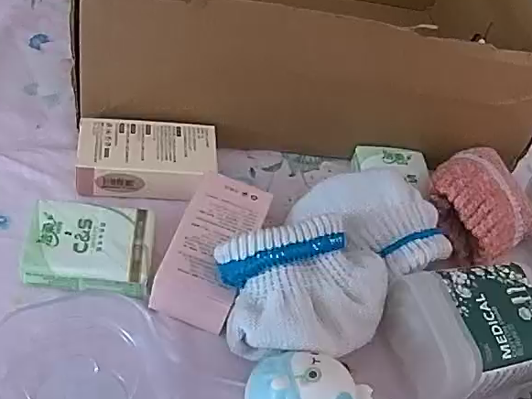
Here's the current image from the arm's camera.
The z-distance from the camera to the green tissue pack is 33.6 cm.
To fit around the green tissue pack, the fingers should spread 6.4 cm.
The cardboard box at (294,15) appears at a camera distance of 32.3 cm.
